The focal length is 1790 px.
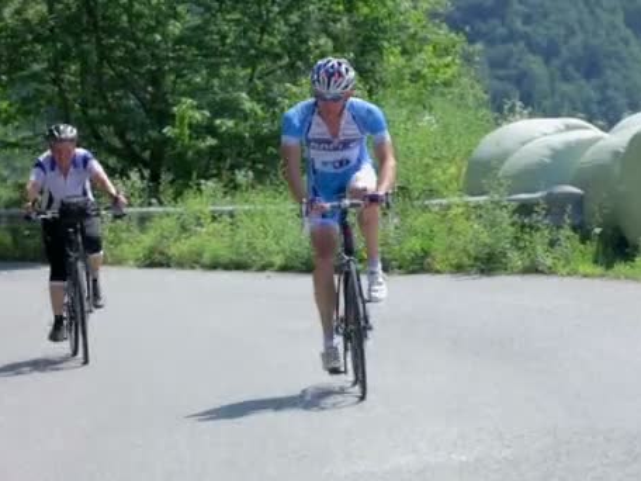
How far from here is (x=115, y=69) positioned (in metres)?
28.5

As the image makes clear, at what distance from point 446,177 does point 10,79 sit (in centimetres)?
826

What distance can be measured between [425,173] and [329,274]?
1185 centimetres

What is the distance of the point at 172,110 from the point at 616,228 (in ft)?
38.1

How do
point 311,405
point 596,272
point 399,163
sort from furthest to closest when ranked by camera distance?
point 399,163 > point 596,272 > point 311,405

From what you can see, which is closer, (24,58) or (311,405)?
(311,405)

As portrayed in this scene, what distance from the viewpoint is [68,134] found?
519 inches

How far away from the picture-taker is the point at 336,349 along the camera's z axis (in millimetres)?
10977

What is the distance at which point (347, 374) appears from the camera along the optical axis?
1149 cm

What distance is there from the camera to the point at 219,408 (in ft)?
34.3

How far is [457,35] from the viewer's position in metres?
40.3

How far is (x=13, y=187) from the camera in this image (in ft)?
100

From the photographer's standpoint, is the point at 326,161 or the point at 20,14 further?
the point at 20,14

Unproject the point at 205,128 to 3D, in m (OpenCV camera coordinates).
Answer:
(-1.77, -1.73, 27.73)

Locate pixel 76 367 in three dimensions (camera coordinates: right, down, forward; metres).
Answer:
(-1.75, 0.91, 12.85)

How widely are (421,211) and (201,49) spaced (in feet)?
31.2

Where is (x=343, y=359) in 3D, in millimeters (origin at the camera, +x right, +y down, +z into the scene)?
(144, 740, 11140)

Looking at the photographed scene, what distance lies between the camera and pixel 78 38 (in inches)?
1096

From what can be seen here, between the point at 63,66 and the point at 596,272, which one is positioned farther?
the point at 63,66

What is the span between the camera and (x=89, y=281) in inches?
529

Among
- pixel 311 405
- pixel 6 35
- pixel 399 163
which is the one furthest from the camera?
pixel 6 35

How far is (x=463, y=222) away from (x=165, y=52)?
10896 millimetres

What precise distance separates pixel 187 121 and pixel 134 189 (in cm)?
214
